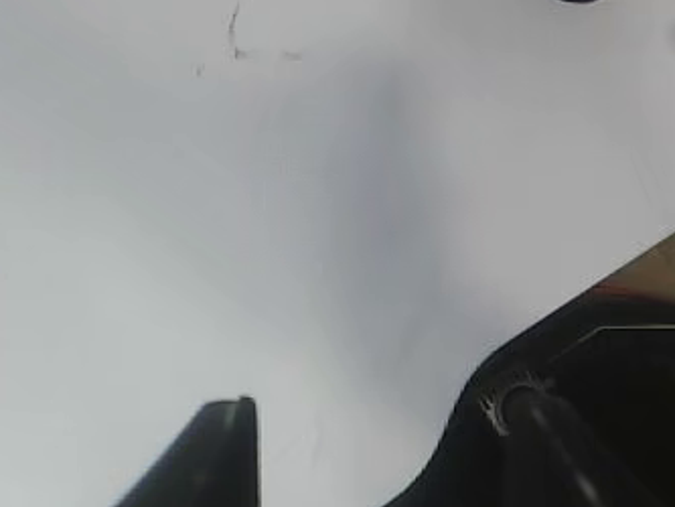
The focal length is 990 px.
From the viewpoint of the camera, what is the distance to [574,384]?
103.0 centimetres

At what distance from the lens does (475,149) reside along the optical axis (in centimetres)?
37.9

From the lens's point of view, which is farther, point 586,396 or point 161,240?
point 586,396

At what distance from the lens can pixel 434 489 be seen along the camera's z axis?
0.98m

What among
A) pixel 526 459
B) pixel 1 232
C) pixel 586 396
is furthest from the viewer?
pixel 586 396

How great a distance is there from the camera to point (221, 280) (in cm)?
36.9

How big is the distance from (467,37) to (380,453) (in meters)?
0.16

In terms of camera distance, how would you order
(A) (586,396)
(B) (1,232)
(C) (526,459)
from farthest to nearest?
(A) (586,396)
(B) (1,232)
(C) (526,459)

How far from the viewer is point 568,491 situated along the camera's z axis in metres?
0.09

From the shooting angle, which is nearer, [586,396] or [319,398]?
[319,398]

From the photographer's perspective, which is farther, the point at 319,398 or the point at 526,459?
the point at 319,398

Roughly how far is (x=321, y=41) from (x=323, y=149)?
4.1 cm

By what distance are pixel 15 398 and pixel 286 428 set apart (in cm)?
9.7

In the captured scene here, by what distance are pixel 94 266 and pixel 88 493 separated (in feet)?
0.27

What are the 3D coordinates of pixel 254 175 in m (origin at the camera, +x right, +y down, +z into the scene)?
(-0.031, -0.029, 0.370)

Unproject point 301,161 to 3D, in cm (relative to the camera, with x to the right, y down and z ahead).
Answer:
(-1.4, -3.5, 37.2)

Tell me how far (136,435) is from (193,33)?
14.8 cm

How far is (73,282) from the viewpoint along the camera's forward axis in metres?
0.36

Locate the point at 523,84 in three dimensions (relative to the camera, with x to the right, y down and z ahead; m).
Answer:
(0.072, -0.066, 0.382)

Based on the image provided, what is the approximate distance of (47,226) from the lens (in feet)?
1.19

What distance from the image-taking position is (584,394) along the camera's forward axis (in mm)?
1007

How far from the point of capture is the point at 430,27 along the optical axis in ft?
1.24

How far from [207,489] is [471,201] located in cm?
29.5
